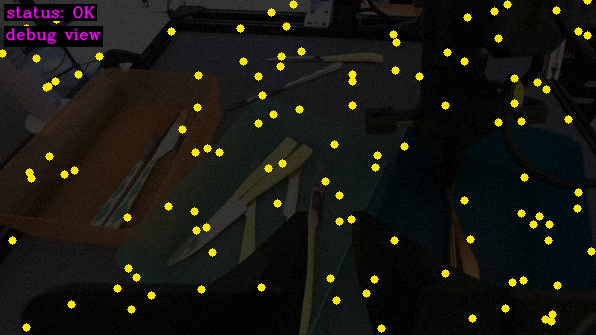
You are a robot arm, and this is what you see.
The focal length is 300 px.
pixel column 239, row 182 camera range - 390 millimeters.
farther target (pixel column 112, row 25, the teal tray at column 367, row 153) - Pixel column 112, row 25.
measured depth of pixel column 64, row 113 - 391 millimeters.
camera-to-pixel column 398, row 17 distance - 636 millimeters.
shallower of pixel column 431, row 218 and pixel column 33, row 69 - Pixel column 431, row 218.
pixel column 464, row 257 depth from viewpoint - 320 millimeters.
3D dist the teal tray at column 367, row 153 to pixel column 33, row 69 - 1971 millimeters.
